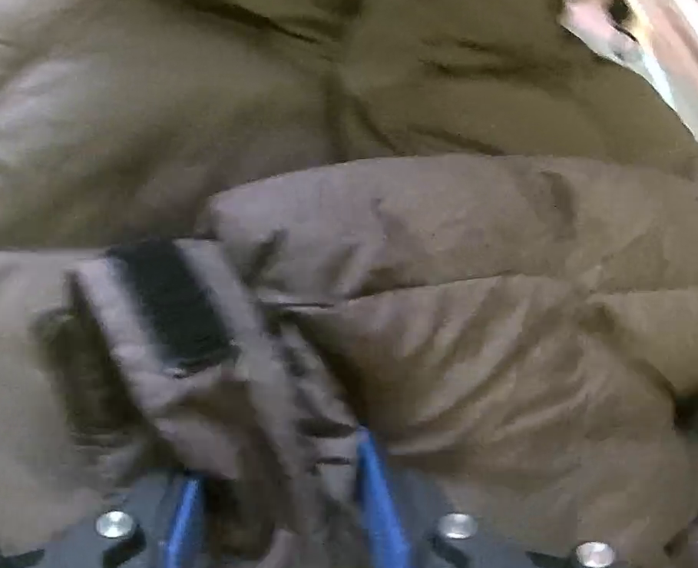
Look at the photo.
How far back from the lens is the spot at (291,563)?
a) 4.6 cm b) 9.6 cm
b) 9.6 cm
depth of the spot at (461,72)
a) 28.6 cm b) 6.4 cm c) 10.6 cm d) 17.4 cm
d) 17.4 cm
Compare the depth of the spot at (239,26) and the spot at (66,262). Which is farther?
a) the spot at (239,26) b) the spot at (66,262)
a) the spot at (239,26)
I'd like to know the distance between the spot at (66,262) and the spot at (42,162).
a) 3.2 cm b) 6.0 cm
a) 3.2 cm
Which object has the greater depth, the spot at (516,110) or the spot at (42,162)?
a) the spot at (42,162) b) the spot at (516,110)
b) the spot at (516,110)
